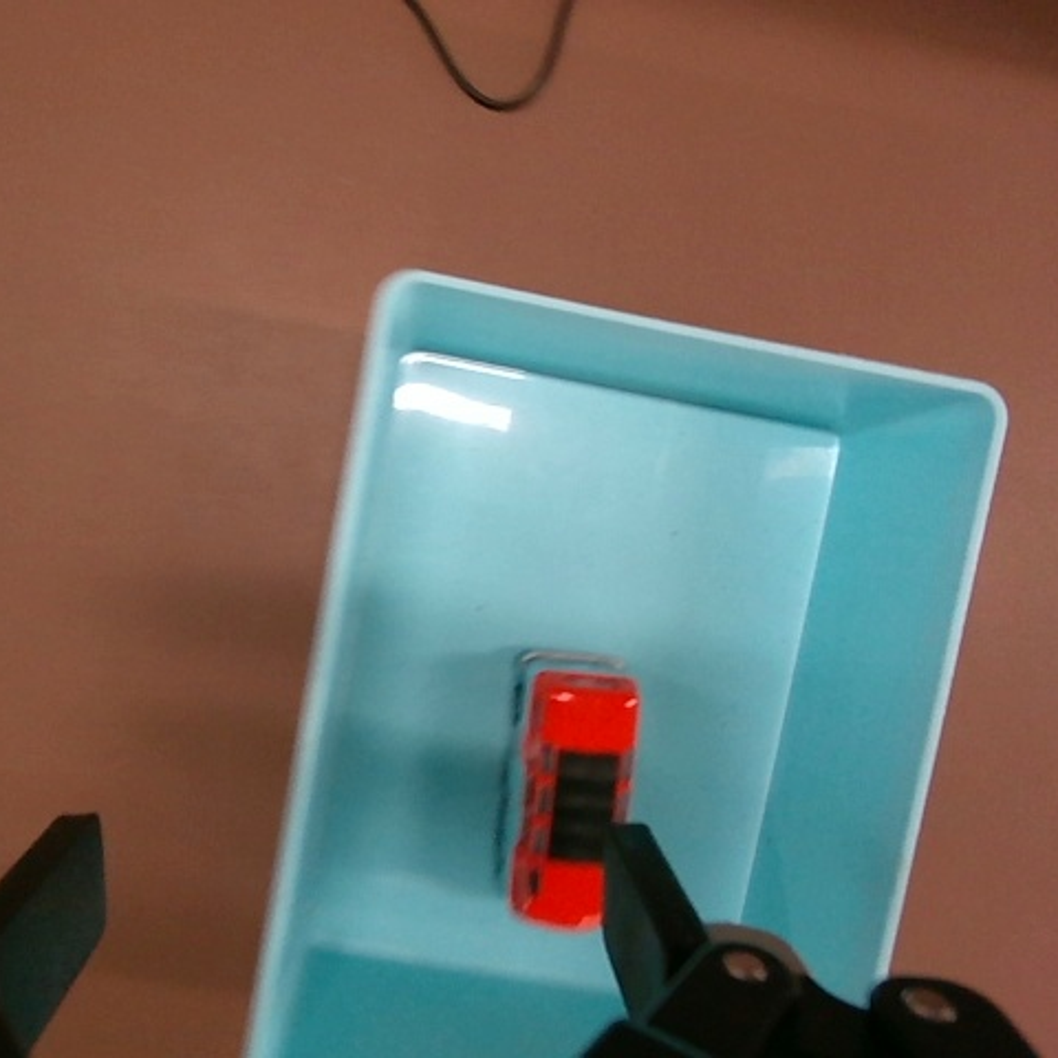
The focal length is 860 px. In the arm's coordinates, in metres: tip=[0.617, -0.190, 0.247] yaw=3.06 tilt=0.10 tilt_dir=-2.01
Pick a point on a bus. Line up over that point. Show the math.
Bus: pixel (571, 801)
Where the gripper would land: (372, 644)
Offset right in the image ≈ 0.084 m
Offset up in the image ≈ -0.058 m
Image right, in the arm's axes = (cos(yaw), sin(yaw)) = (cos(3.06), sin(3.06)) = (-0.997, 0.082)
Image up, in the arm's axes = (-sin(yaw), cos(yaw)) = (-0.082, -0.997)
Move = offset right × image right + offset up × image up = 0.084 × (-0.997, 0.082) + (-0.058) × (-0.082, -0.997) = (-0.079, 0.065) m
Goal = tip + move = (0.617, -0.190) + (-0.079, 0.065) = (0.538, -0.125) m
Length of the move = √((-0.079)² + 0.065²) = 0.102 m
Lined up to begin with (within 0.02 m)? 0.102 ≥ 0.02, so no
